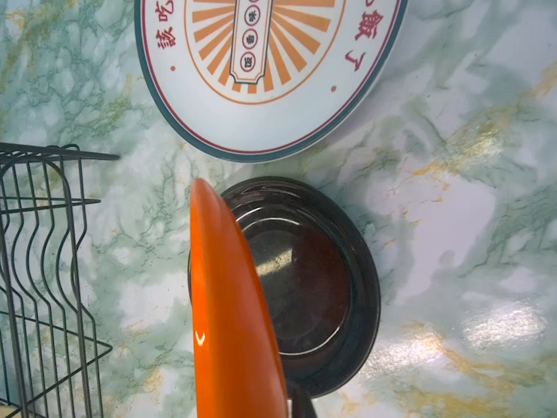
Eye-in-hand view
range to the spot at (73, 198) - 333 mm
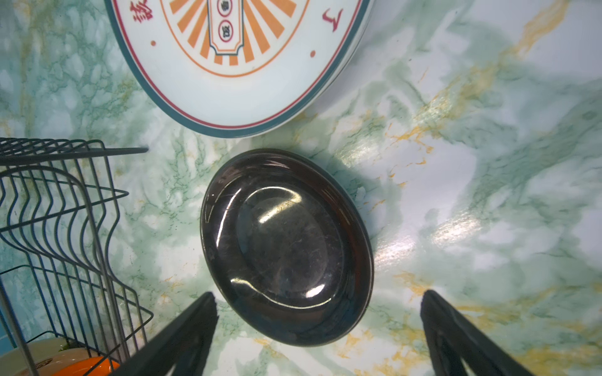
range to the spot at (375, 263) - 164 mm
